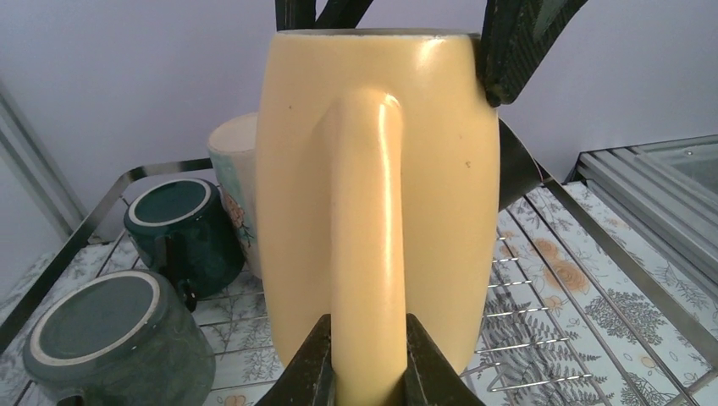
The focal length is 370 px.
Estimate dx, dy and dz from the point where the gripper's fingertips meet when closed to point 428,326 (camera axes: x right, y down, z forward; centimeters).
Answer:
(1.6, -0.1, 0.3)

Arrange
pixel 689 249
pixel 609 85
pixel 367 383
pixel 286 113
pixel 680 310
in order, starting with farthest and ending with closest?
pixel 609 85
pixel 689 249
pixel 680 310
pixel 286 113
pixel 367 383

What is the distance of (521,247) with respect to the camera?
40.3cm

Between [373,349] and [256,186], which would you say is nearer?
[373,349]

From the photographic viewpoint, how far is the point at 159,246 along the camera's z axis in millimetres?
294

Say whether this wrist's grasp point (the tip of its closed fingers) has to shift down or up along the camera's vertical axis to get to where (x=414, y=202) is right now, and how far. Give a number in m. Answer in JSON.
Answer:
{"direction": "up", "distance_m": 0.034}

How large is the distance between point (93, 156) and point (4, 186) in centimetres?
9.0

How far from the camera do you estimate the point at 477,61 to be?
8.6 centimetres

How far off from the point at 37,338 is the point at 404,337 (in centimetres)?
25.2

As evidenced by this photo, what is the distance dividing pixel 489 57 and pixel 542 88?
18.31 inches

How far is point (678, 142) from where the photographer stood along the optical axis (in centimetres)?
55.0

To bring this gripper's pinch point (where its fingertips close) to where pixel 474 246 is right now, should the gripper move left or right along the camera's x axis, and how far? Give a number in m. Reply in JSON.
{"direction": "right", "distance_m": 0.029}

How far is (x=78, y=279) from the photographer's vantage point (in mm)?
412

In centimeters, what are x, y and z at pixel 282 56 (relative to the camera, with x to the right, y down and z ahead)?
(-1.8, -3.4, 8.5)

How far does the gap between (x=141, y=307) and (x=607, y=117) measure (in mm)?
600

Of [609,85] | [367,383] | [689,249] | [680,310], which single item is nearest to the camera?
[367,383]

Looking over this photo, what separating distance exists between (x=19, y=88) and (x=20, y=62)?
0.03m

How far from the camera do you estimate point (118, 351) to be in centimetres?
20.4

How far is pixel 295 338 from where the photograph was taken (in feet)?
0.35

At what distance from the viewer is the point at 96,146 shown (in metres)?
0.45

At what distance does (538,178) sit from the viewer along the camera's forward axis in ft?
1.02

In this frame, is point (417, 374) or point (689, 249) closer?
point (417, 374)

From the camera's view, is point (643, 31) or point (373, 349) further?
point (643, 31)

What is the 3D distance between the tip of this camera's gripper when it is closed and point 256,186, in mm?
51

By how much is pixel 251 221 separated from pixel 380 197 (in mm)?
258

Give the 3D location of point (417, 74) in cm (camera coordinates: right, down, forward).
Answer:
(1.2, -2.7, 7.7)

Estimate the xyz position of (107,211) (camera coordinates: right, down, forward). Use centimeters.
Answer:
(-23.3, 0.9, 33.4)
